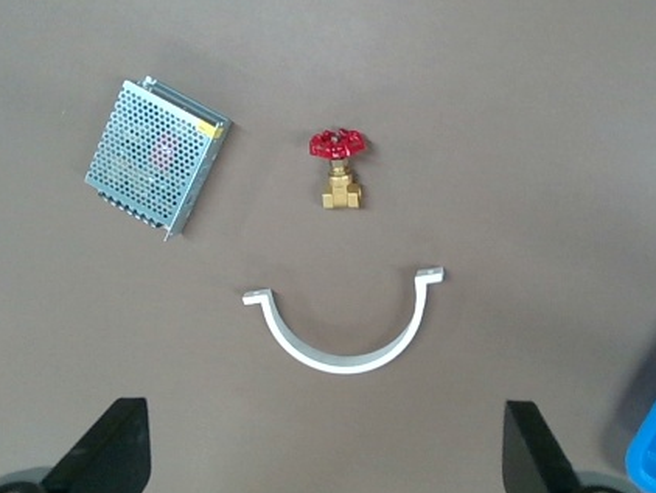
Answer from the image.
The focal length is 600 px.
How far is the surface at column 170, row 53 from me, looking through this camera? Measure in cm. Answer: From the viewpoint of this photo, the surface at column 170, row 53 is 59 centimetres away.
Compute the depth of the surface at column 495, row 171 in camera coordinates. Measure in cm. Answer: Seen from the camera, the surface at column 495, row 171 lies at a depth of 56 centimetres.
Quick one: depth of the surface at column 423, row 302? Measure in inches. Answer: Seen from the camera, the surface at column 423, row 302 lies at a depth of 23 inches.
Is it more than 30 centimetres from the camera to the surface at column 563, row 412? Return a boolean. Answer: true
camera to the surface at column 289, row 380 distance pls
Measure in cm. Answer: Measured from the camera, the surface at column 289, row 380 is 65 centimetres away.
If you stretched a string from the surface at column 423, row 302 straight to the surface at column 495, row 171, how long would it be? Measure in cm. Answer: The surface at column 495, row 171 lies at a distance from the surface at column 423, row 302 of about 14 centimetres.
